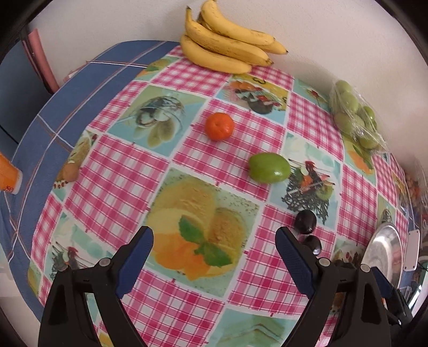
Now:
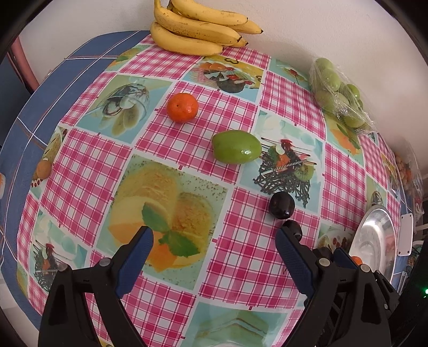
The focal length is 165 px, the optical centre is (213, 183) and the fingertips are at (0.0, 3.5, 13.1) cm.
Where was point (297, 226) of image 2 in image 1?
[317, 241]
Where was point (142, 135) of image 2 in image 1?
[179, 149]
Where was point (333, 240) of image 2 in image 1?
[346, 254]
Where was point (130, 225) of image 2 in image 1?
[165, 235]
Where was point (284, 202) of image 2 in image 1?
[308, 219]
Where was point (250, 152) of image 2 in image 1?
[282, 173]
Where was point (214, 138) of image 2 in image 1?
[252, 159]
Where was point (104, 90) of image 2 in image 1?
[136, 99]
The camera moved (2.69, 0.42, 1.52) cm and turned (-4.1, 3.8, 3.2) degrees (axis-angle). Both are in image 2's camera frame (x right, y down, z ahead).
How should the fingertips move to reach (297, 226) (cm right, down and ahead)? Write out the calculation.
Match in image 1: (317, 241)
Lens distortion: too large to triangulate
Depth by eye ≈ 15.6 cm
Right of the camera ≈ 9.0 cm
Down from the camera ≈ 4.6 cm
From the fingertips = (right, down, depth) - fingertips = (9.0, 4.6, 15.6) - (0.0, 3.5, 13.1) = (9.0, 1.1, 2.5) cm
Between the fingers? no
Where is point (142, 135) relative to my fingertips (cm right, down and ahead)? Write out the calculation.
Match in image 1: (179, 149)
Lens distortion: too large to triangulate
Depth by eye ≈ 17.9 cm
Right of the camera ≈ -8.6 cm
Down from the camera ≈ -5.8 cm
From the fingertips = (right, down, depth) - fingertips = (-8.6, -5.8, 17.9) - (0.0, 3.5, 13.1) = (-8.6, -9.3, 4.8) cm
Between the fingers? no
